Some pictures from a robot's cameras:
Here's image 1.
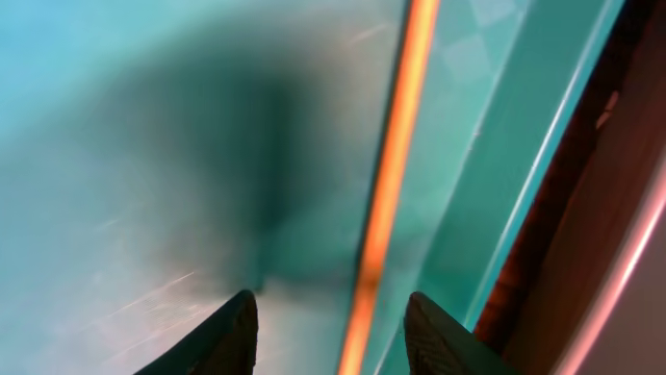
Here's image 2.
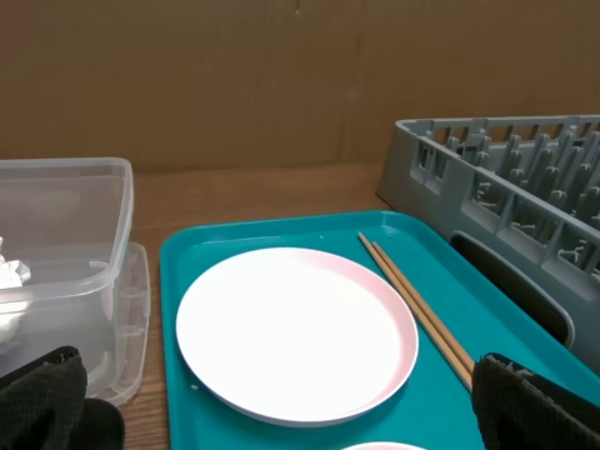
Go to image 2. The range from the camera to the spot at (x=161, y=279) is 35.8cm.
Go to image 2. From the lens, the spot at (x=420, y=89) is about 65.5cm away.
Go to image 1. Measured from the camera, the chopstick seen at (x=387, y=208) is 10.4cm away.
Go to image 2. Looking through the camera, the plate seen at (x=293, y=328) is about 33.2cm away.
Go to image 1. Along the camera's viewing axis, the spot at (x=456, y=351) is 6.1cm out.
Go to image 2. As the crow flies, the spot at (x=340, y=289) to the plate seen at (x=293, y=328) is 6.6cm.
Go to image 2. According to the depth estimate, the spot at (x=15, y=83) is 48.0cm from the camera.
